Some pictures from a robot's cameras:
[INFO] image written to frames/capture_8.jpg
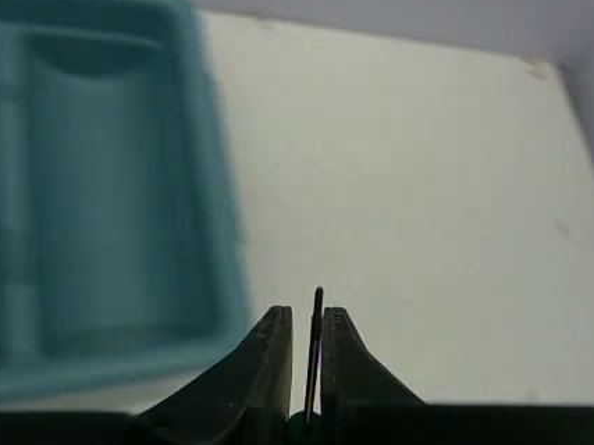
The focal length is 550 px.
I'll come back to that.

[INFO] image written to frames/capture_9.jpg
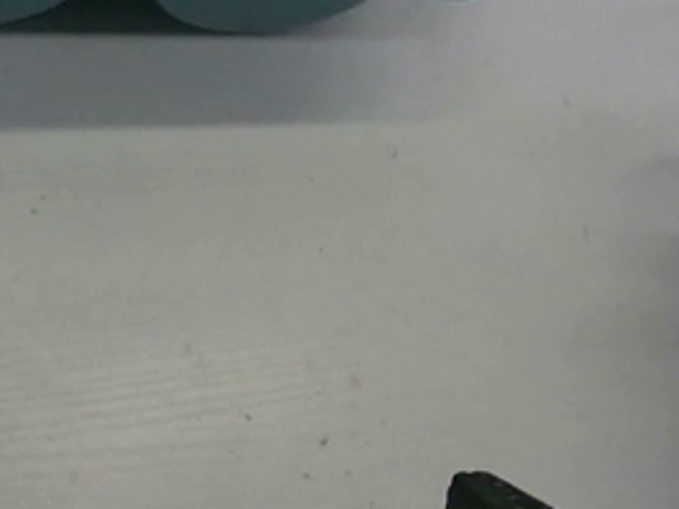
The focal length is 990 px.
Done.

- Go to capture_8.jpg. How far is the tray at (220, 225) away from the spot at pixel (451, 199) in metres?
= 0.288
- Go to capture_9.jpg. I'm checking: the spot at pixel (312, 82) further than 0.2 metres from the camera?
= Yep.
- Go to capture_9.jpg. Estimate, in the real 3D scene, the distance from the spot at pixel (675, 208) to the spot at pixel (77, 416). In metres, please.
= 0.312
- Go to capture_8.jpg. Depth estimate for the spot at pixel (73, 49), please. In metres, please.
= 0.431
